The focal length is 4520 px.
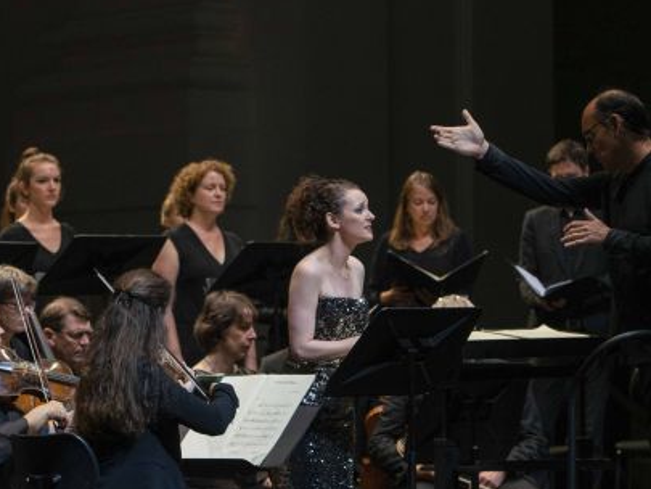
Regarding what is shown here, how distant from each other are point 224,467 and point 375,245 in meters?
7.34

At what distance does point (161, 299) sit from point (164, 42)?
9.36 meters

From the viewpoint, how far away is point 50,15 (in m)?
26.5

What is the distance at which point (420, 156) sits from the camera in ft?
79.3

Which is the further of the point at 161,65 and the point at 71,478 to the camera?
the point at 161,65

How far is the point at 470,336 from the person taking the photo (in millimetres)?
14142

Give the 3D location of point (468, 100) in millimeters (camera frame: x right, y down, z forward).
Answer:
(763, -767, 24154)

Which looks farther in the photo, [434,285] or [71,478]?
[434,285]

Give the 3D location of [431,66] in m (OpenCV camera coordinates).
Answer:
(0.57, -0.95, 24.23)

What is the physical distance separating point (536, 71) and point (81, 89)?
8.14ft

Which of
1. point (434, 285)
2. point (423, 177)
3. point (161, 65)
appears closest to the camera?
point (434, 285)

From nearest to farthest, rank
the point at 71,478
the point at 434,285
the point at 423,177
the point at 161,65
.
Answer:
the point at 71,478, the point at 434,285, the point at 423,177, the point at 161,65

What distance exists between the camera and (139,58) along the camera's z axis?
2364 centimetres

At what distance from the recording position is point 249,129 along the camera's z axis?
76.9 ft

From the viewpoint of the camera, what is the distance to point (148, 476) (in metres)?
14.0

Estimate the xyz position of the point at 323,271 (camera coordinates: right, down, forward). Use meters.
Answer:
(-0.01, 0.09, 15.20)

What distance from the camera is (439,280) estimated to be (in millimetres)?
15938

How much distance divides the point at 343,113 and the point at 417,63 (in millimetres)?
522

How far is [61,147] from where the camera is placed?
949 inches

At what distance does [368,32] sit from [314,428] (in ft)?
31.0

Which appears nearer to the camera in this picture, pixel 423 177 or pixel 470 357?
pixel 470 357

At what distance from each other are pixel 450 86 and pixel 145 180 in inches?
73.8

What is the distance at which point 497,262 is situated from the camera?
23.8 meters
